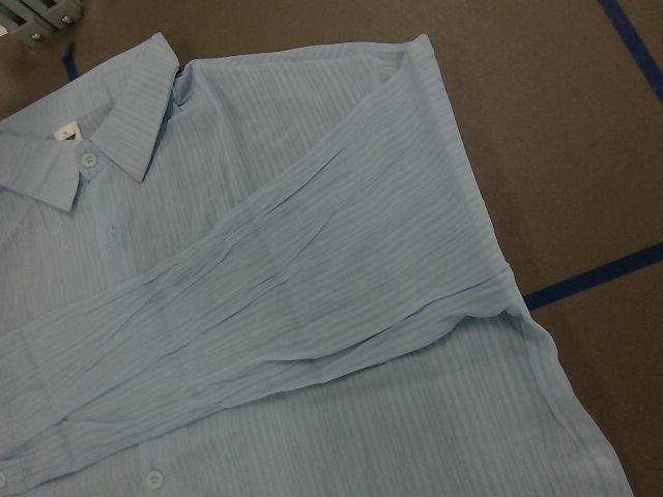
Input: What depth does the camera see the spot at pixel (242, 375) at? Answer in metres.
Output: The camera is 0.33 m from the spot at pixel (242, 375).
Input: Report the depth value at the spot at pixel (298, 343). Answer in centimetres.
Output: About 32 cm.
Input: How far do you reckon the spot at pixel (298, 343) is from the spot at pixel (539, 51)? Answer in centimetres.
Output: 26 cm or so.
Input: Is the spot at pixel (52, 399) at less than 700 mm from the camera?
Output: Yes
